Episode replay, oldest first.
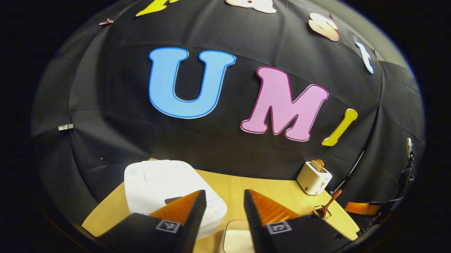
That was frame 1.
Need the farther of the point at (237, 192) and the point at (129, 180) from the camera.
point at (237, 192)
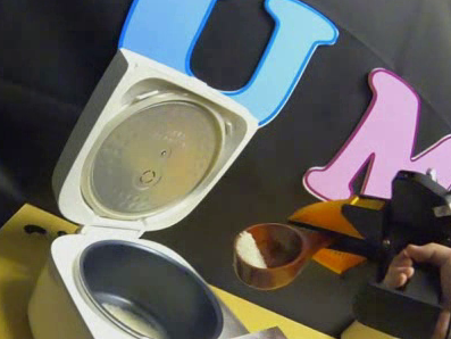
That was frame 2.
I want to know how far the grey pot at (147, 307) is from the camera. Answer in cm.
50.4
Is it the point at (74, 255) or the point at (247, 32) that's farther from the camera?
point at (247, 32)
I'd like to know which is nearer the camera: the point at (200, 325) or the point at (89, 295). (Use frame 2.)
point at (89, 295)
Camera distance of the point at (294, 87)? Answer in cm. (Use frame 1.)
44.7
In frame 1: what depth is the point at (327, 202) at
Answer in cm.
47.7
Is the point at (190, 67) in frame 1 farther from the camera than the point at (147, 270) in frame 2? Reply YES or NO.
NO
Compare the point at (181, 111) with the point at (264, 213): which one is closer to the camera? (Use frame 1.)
point at (264, 213)
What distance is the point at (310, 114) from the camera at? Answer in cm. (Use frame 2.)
61.7
